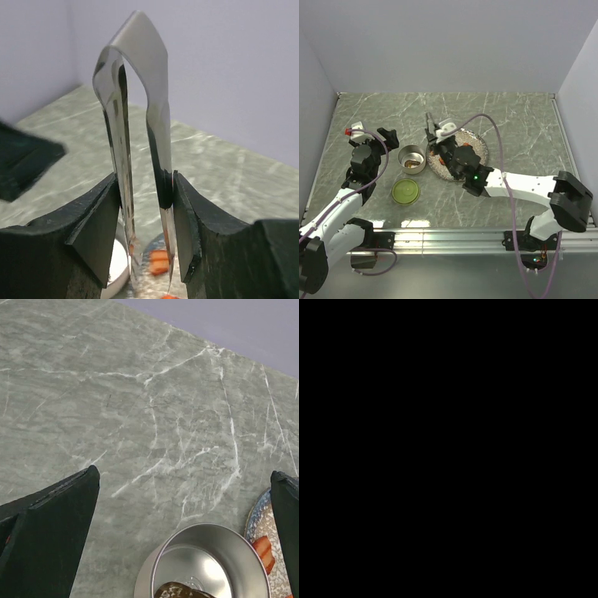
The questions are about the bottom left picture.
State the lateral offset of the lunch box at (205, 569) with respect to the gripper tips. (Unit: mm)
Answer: right 16 mm
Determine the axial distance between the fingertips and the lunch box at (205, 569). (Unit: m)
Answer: 0.017 m
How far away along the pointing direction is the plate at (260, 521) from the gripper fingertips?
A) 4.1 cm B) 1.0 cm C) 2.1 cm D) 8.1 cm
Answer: D
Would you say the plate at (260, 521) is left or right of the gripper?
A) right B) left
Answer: A
